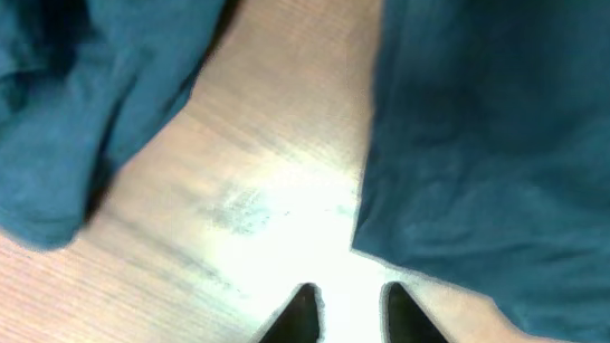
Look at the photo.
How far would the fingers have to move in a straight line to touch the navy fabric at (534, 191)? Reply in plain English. approx 5.3 inches
